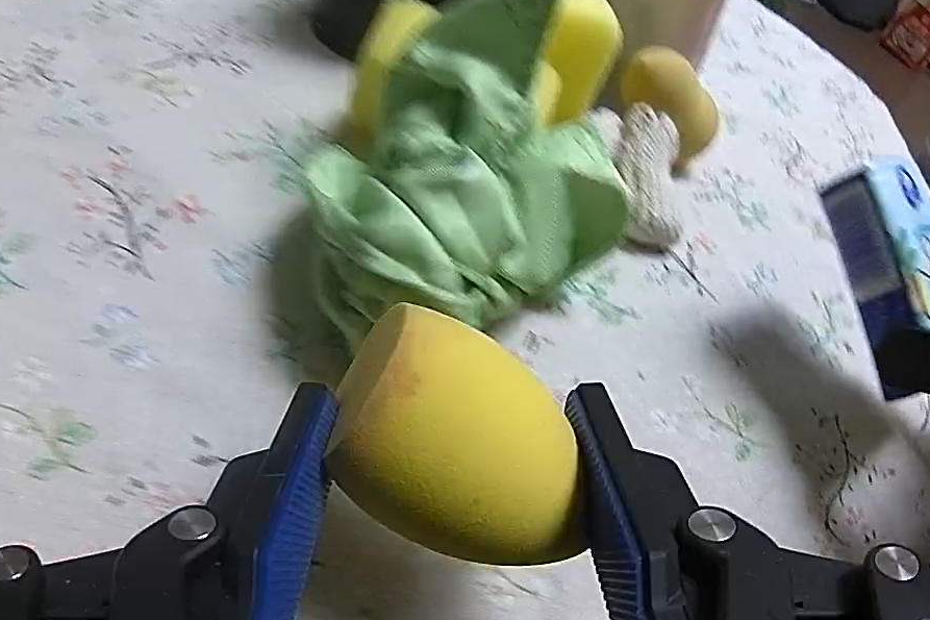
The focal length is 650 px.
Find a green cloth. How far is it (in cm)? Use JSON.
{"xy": [467, 214], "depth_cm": 15.7}
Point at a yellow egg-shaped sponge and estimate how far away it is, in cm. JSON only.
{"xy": [450, 444], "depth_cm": 9.8}
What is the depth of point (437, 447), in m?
0.098
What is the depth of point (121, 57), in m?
0.255
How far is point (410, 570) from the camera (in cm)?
14.1
